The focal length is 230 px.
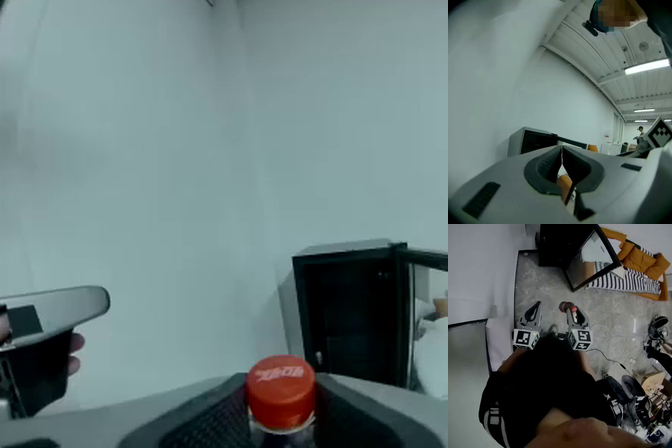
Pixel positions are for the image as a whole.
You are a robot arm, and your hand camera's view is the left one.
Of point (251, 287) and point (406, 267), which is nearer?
point (406, 267)

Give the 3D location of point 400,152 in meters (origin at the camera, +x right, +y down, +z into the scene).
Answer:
(0.752, -0.352, 0.817)

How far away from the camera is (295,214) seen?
104.7cm

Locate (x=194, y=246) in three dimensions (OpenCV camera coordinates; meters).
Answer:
(-0.111, 0.081, 0.845)

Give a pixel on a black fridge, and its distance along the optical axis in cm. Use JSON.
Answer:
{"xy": [353, 314], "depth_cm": 83.4}

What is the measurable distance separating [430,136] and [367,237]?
562 mm

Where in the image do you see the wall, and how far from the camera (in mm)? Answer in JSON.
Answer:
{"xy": [145, 187], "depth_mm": 716}

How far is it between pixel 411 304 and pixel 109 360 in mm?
834

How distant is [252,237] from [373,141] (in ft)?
2.387

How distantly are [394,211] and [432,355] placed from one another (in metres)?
0.617

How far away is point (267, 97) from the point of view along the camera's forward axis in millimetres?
1133

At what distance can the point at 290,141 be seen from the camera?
1.068 metres

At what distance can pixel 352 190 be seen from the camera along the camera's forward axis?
921 mm

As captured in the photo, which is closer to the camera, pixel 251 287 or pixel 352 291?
pixel 352 291

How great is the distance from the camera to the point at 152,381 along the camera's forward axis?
0.544 metres

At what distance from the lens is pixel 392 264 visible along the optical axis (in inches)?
22.65

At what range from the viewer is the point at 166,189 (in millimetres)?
792

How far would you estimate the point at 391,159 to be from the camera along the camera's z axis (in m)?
0.837

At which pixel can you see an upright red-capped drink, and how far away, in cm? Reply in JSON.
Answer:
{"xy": [282, 402], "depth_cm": 7.2}
